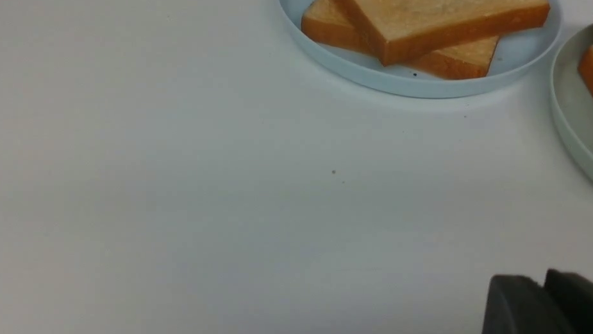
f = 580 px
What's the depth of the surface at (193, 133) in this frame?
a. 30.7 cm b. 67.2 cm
a
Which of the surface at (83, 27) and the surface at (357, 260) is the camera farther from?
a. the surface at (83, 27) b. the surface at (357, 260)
a
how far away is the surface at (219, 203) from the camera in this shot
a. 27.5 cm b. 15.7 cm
a
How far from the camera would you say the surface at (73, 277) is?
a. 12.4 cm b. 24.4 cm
b
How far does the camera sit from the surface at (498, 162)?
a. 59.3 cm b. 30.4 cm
b
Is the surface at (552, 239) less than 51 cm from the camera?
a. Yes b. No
a
